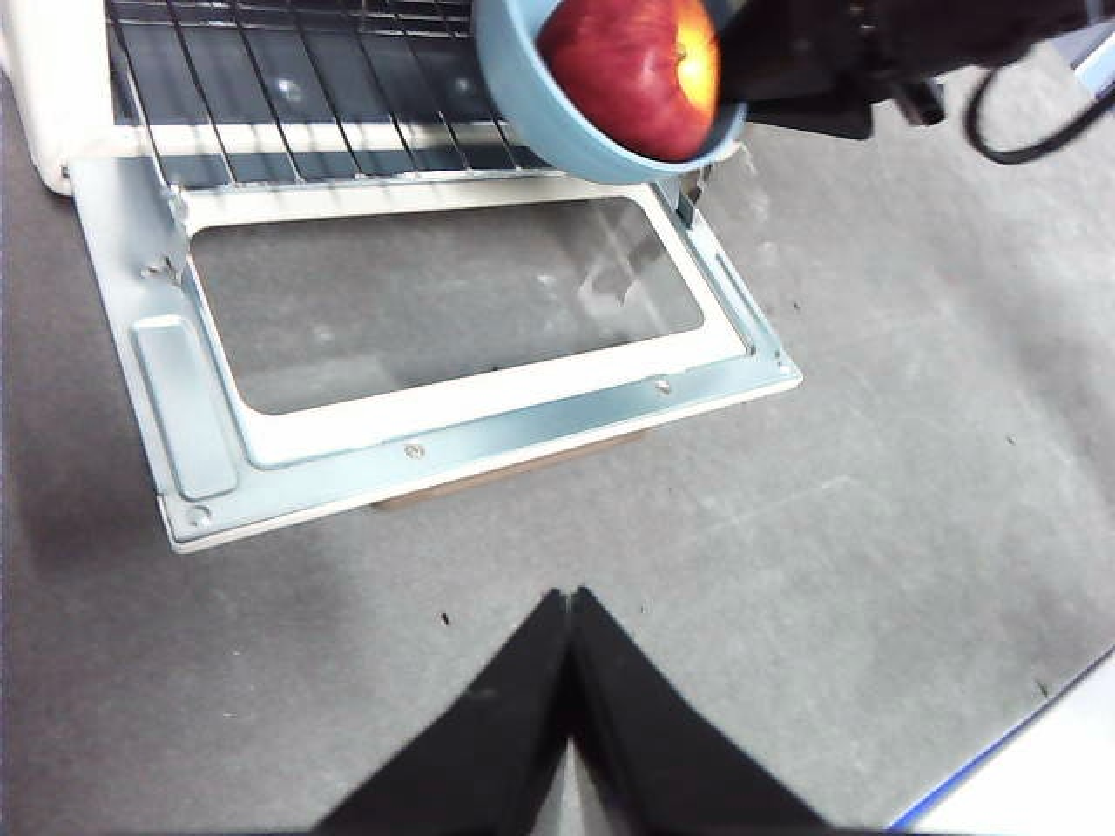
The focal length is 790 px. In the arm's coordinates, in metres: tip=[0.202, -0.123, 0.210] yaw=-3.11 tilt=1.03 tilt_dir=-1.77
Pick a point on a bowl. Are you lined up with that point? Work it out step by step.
Bowl: at (523, 107)
Where the gripper would land if it went straight down: (375, 826)
Gap right in the image ≈ 0.007 m
Gap up in the image ≈ 0.246 m
Image right, in the arm's axes = (cos(yaw), sin(yaw)) = (cos(-3.11), sin(-3.11)) = (-1.000, -0.032)
Image up, in the arm's axes = (-sin(yaw), cos(yaw)) = (0.032, -1.000)
Move = gap right × image right + gap up × image up = 0.007 × (-1.000, -0.032) + 0.246 × (0.032, -1.000) = (0.001, -0.246) m
Target = tip + move = (0.202, -0.123) + (0.001, -0.246) = (0.203, -0.369) m
Distance to move = √(0.001² + (-0.246)²) = 0.246 m
Lined up (within 0.02 m)? 0.246 ≥ 0.02, so no
